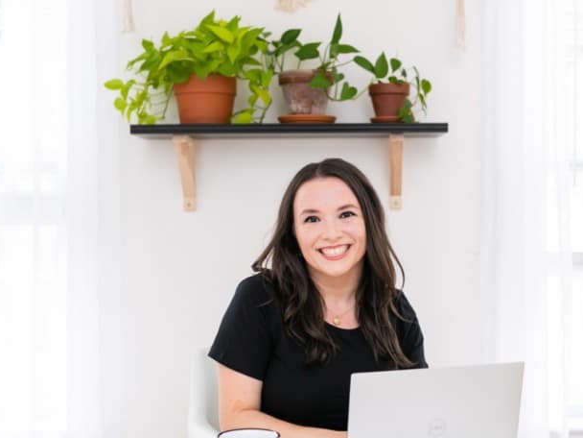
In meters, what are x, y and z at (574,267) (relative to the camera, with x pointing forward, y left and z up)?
(2.64, -0.85, -0.15)

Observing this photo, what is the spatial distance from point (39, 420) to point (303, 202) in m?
1.15

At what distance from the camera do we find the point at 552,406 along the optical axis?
251cm

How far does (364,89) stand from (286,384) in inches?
41.5

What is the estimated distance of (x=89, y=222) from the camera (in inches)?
101

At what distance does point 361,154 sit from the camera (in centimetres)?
261

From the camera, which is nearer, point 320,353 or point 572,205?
point 320,353

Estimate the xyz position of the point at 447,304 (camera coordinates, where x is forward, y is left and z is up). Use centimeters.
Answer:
(261, -46, -25)

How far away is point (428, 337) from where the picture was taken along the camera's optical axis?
8.62 feet

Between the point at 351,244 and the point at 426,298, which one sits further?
the point at 426,298

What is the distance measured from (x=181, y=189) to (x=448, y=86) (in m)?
0.84

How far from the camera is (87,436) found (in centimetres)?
255

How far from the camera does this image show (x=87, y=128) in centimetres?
255

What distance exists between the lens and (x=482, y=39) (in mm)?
2567

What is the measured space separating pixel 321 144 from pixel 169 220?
19.9 inches

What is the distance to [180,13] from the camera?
2.62 metres

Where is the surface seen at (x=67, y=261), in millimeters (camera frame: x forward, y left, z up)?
(2544, 641, -122)

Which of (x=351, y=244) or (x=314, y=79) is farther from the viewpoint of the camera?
(x=314, y=79)

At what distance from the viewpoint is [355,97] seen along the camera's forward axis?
2525 mm

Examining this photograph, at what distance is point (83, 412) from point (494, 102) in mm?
1483

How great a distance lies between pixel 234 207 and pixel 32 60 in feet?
2.33
